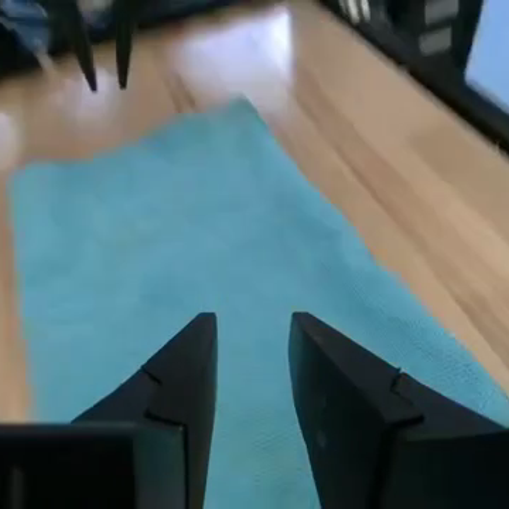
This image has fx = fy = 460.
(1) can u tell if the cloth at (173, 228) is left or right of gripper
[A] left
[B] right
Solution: A
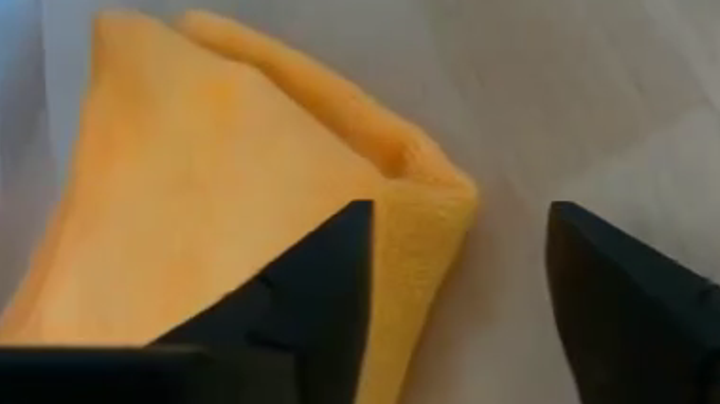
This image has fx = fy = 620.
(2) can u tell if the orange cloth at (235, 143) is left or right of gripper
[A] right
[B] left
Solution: B
